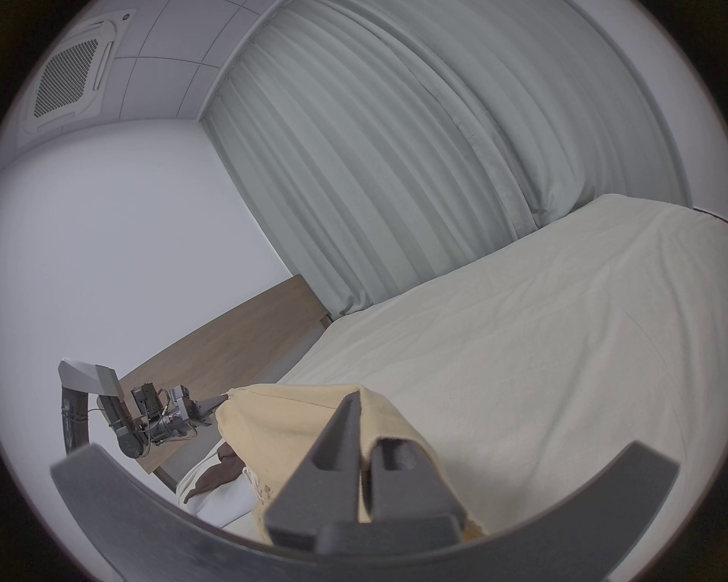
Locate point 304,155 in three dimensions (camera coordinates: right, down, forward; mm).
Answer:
(-384, -888, 1105)

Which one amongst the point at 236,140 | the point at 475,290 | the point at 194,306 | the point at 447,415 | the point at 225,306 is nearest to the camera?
the point at 447,415

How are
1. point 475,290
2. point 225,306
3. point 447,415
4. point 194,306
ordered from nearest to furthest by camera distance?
point 447,415, point 475,290, point 194,306, point 225,306

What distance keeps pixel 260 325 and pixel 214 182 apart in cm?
128.4

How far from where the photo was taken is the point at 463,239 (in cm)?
97.4

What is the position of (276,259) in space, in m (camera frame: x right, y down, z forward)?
(-0.699, -0.256, 1.491)

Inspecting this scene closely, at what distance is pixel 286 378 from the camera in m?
0.942

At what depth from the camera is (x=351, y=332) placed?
106.9 cm

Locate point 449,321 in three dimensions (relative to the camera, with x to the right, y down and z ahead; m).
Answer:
(0.278, 0.099, 0.599)

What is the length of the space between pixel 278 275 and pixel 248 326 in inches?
20.76

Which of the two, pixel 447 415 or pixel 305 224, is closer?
pixel 447 415

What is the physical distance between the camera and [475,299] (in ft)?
2.027

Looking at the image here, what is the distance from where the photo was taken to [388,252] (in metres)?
1.185

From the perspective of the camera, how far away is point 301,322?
4.402ft

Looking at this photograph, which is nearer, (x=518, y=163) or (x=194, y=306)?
(x=518, y=163)

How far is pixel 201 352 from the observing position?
2.596ft

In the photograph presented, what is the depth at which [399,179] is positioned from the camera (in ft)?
3.216

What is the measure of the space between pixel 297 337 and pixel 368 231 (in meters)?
0.829

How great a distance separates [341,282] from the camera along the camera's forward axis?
1390 mm

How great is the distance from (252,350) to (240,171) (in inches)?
54.84

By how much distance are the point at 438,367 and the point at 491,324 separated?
0.183 meters

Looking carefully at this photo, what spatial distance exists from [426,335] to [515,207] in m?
0.793

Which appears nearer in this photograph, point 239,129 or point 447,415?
point 447,415
